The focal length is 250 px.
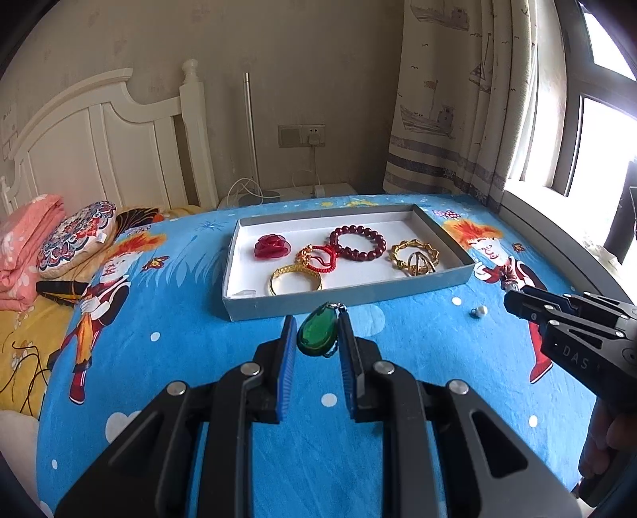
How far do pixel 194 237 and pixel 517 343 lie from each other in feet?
1.525

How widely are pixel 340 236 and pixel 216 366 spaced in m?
0.244

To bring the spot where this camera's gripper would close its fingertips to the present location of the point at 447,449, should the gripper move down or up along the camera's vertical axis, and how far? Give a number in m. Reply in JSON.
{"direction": "down", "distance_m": 0.018}

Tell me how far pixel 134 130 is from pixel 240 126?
0.421m

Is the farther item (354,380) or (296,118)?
(296,118)

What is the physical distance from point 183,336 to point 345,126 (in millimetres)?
881

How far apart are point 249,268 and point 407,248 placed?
0.716ft

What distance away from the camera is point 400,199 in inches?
18.63

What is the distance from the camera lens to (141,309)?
24.3cm

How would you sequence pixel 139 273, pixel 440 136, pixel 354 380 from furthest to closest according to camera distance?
pixel 440 136 → pixel 139 273 → pixel 354 380

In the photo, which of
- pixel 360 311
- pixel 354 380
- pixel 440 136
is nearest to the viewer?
pixel 354 380

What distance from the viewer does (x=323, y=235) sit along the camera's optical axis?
35.9cm

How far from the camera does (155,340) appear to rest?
21.1 centimetres

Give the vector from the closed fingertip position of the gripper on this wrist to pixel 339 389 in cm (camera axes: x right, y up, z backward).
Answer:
(1.8, -6.9, -5.0)

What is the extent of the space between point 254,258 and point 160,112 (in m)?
0.756

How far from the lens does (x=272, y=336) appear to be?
0.735ft

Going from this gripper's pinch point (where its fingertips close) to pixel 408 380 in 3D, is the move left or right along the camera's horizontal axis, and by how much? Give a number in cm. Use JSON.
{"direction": "right", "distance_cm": 2.9}

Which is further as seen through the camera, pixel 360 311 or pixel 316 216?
pixel 316 216

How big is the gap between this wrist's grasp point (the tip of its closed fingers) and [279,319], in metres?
0.118

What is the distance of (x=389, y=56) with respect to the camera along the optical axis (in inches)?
26.10

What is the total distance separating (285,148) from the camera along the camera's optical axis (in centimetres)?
84.2

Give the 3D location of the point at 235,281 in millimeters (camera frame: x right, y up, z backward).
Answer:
(-96, -22, -276)

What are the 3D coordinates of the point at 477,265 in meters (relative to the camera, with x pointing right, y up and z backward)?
(0.232, -0.004, -0.302)

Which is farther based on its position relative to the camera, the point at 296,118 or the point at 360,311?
the point at 296,118

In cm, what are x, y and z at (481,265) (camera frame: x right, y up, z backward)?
(23.8, -0.5, -30.1)

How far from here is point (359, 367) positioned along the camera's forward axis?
78mm

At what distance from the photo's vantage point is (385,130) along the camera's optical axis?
851 mm
